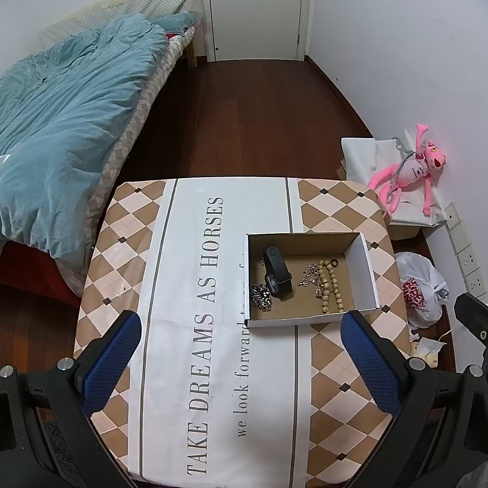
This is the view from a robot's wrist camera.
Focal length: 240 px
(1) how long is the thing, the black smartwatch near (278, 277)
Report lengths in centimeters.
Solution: About 7 cm.
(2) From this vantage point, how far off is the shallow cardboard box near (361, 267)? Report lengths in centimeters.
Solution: I'd say 33 cm.
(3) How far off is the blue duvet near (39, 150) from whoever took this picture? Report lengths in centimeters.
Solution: Approximately 35 cm.
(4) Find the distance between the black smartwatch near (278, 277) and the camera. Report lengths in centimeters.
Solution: I'd say 33 cm.
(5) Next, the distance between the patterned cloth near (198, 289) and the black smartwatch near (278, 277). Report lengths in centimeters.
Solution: Around 13 cm, point to point.
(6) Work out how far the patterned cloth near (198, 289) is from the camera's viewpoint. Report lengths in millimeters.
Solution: That's 374 mm.
